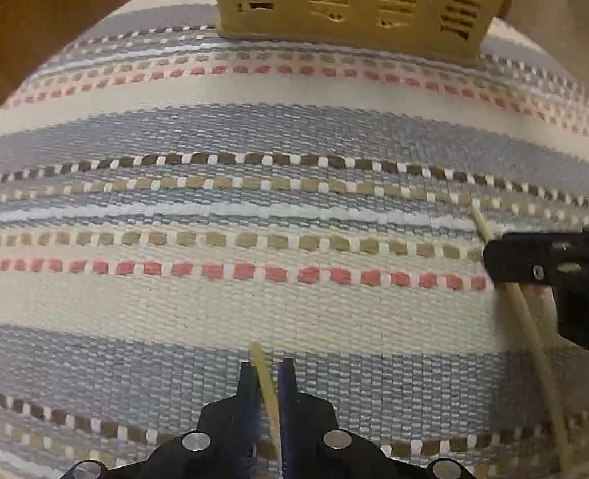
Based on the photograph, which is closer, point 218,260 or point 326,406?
point 326,406

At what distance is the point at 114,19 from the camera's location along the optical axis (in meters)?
0.20

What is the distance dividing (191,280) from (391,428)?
90 millimetres

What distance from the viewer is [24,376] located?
4.09 inches

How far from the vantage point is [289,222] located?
0.14 m

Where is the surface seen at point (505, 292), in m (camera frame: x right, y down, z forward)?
(0.088, 0.019, 0.127)

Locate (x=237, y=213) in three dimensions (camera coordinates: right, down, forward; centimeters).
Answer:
(-2.2, -1.0, 13.7)

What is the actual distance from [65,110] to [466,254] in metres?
0.22

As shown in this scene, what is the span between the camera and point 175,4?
0.687 ft

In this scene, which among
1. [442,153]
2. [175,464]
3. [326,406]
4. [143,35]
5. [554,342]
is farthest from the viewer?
[143,35]

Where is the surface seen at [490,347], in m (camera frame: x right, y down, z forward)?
(0.077, 0.039, 0.116)

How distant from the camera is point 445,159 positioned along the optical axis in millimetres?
154

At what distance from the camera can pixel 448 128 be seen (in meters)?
0.16

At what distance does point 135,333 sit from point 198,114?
0.11 metres

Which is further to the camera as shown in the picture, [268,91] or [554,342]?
[268,91]

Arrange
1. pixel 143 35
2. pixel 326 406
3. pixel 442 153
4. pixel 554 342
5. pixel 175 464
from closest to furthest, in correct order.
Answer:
1. pixel 175 464
2. pixel 326 406
3. pixel 554 342
4. pixel 442 153
5. pixel 143 35

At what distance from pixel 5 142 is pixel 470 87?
28.3 centimetres

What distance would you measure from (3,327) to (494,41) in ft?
1.18

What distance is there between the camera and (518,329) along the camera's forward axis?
119 mm

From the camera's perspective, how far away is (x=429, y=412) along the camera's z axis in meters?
0.11

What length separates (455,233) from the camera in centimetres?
13.8

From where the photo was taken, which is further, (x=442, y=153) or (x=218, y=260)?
(x=442, y=153)

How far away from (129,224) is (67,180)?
4.9cm
